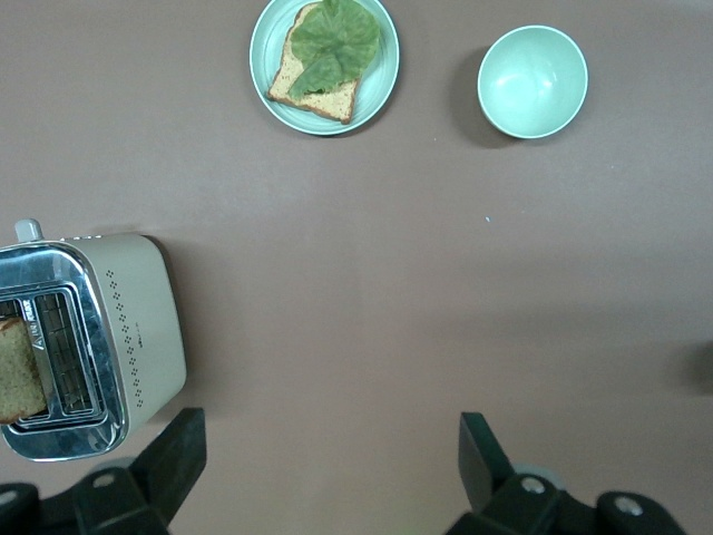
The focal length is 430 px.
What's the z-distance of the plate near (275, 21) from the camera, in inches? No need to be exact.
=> 23 in.
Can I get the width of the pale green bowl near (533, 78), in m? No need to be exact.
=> 0.13 m.
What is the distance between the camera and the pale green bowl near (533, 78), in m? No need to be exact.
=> 0.57 m.
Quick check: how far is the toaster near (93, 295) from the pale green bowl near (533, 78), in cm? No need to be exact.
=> 60 cm.
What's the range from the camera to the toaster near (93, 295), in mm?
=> 468 mm.
